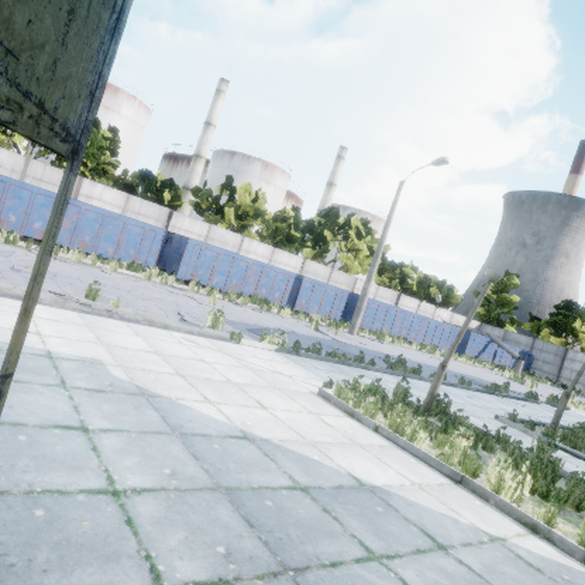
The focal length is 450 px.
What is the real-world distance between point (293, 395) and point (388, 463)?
2234 millimetres

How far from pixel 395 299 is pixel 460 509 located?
38.3 metres

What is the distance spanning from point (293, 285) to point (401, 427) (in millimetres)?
18424

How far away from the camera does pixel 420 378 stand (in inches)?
647

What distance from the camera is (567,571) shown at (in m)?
5.24

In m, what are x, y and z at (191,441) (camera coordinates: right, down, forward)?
(-1.11, 1.59, 4.83)

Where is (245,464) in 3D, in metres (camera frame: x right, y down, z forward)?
(-0.51, 1.79, 4.80)

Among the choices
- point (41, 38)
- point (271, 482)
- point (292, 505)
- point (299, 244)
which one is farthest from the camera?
point (299, 244)

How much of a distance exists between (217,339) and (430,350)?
2384 cm

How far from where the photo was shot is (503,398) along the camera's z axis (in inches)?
779

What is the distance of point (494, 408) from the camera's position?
1586 centimetres

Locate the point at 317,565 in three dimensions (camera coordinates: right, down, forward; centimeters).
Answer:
(17, 205, 358)

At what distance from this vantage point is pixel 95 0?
5.42 feet

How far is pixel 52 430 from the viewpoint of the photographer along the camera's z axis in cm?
396

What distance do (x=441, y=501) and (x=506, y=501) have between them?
103 cm

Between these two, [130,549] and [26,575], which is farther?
[130,549]

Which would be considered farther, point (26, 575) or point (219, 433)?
point (219, 433)

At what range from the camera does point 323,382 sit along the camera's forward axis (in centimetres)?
962

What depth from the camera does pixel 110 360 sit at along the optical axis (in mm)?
6497

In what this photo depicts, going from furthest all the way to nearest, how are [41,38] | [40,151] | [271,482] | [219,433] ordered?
[40,151] > [219,433] > [271,482] > [41,38]

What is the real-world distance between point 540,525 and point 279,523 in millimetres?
3722

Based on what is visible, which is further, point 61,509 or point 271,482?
point 271,482

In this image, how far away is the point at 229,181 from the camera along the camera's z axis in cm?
3388
